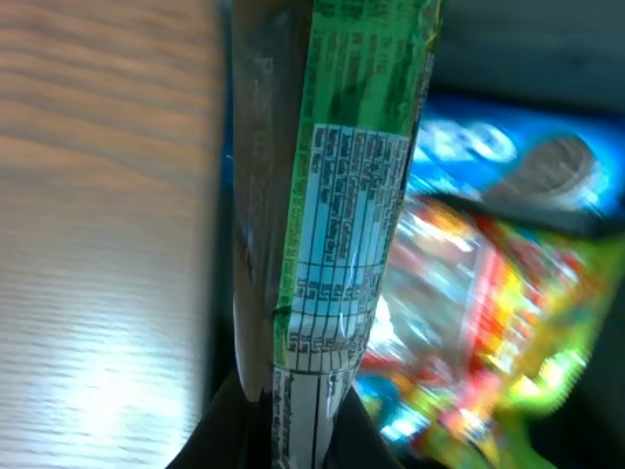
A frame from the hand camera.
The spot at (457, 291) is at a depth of 200 mm.
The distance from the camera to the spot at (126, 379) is 211 mm.
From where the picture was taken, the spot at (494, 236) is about 200 mm away.
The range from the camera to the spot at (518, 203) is 193 mm.
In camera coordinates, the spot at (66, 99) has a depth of 199 mm.
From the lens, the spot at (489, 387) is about 200 mm away.
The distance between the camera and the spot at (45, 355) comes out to 204 mm.
